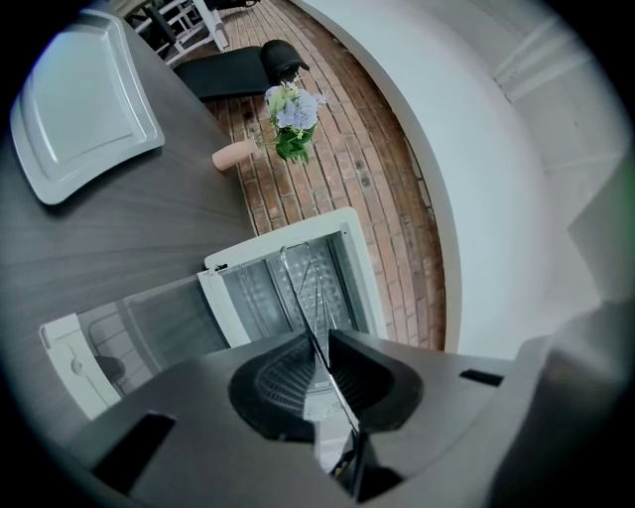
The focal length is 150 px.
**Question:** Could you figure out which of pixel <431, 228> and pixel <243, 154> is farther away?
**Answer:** Pixel <431, 228>

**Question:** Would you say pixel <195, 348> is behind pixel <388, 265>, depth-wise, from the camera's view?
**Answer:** No

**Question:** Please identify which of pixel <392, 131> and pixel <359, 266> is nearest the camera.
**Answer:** Pixel <359, 266>

